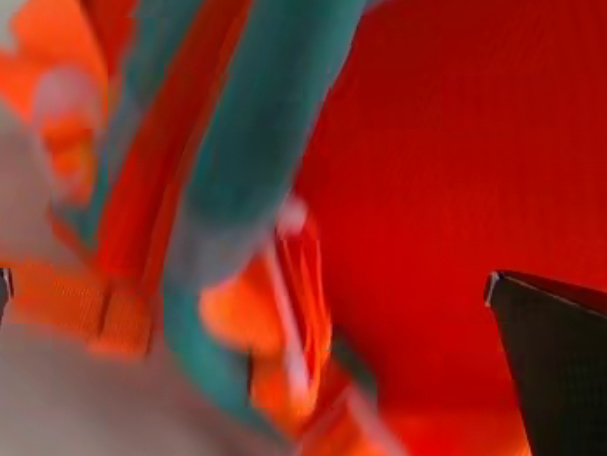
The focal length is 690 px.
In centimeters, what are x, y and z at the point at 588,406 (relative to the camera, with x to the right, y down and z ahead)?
(3.3, 2.1, 8.3)

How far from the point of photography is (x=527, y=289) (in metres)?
0.100

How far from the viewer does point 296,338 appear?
14.9cm

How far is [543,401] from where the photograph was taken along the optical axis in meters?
0.094

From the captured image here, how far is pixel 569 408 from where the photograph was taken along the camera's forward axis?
87 mm

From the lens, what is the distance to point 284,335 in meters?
0.148

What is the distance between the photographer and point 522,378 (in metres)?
0.101

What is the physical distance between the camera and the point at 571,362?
0.285ft

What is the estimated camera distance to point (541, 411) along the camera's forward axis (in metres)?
0.094

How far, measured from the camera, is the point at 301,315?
0.146 m
